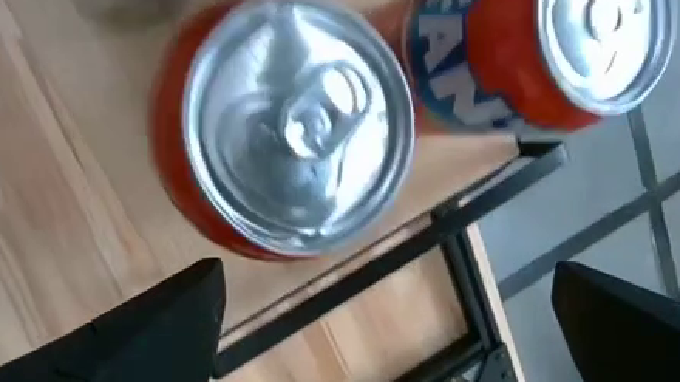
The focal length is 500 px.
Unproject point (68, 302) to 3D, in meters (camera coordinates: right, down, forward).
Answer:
(-0.182, 0.075, 0.339)

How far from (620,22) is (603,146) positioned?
71.31 inches

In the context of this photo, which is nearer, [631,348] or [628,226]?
[631,348]

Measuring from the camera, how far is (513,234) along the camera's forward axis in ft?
5.367

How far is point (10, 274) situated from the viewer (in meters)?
0.325

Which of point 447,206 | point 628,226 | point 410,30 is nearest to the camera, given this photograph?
point 410,30

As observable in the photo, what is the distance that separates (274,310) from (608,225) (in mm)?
1865

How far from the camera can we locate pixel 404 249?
0.225 m

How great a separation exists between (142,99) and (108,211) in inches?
6.44

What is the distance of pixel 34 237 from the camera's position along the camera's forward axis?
329mm

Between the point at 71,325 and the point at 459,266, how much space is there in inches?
11.96

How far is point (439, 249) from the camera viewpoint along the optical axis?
44.5 centimetres

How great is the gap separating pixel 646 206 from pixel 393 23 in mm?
2015

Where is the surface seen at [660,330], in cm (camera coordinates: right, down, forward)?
(4.8, 2.1, 7.4)

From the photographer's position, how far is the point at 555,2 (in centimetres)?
13.5

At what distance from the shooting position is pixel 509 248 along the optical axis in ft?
5.358

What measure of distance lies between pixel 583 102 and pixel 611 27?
0.024m

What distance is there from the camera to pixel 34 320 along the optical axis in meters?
0.333

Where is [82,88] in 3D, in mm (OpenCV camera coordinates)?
(-102, -41, 201)

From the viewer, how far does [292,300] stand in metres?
0.215

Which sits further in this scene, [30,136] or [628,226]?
[628,226]

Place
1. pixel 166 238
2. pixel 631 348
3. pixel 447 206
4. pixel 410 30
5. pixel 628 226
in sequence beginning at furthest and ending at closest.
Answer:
pixel 628 226 > pixel 447 206 > pixel 166 238 > pixel 410 30 > pixel 631 348

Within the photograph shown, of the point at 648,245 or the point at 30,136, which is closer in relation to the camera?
the point at 30,136
